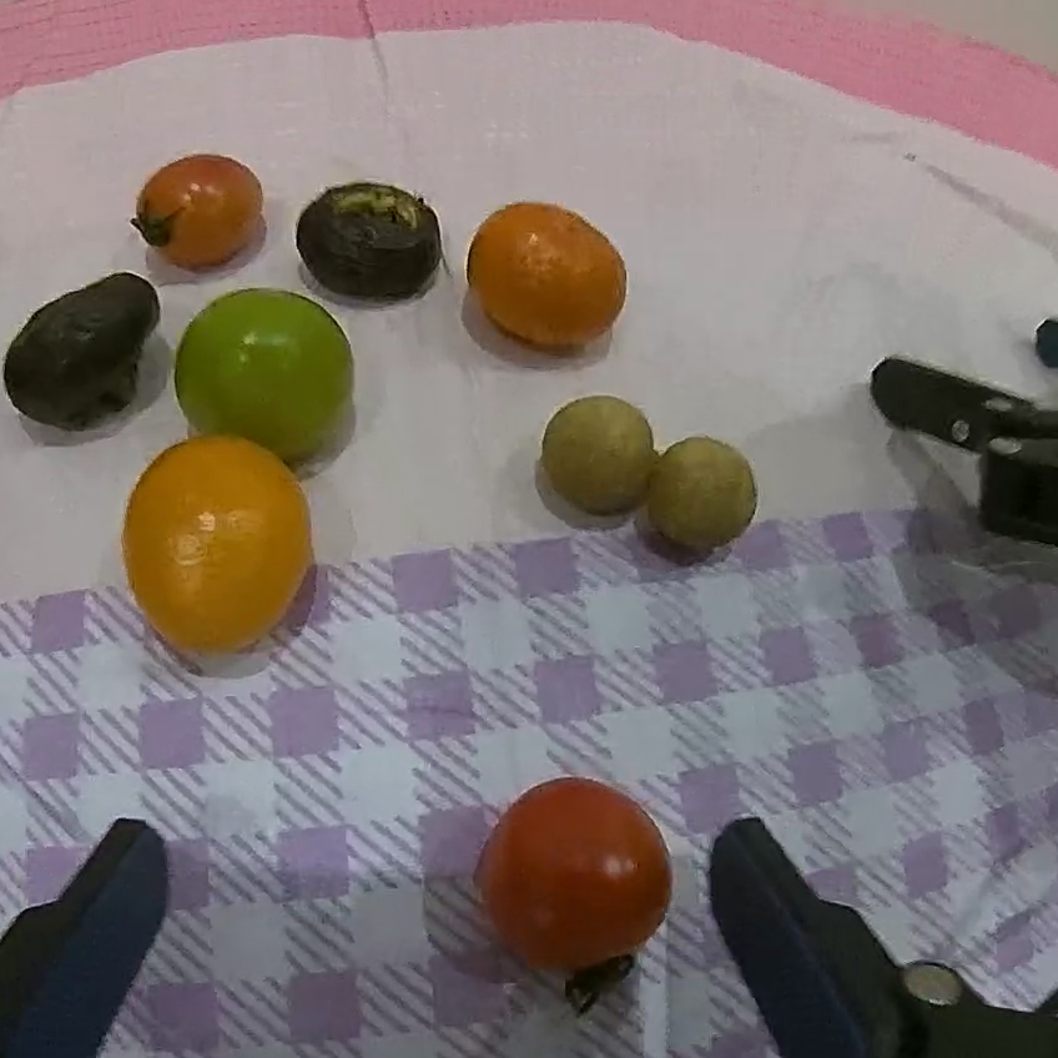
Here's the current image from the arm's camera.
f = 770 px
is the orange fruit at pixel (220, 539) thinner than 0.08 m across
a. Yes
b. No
a. Yes

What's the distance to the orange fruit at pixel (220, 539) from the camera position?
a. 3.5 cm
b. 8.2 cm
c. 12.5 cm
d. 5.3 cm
c. 12.5 cm

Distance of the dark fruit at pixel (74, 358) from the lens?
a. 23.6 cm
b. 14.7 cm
b. 14.7 cm

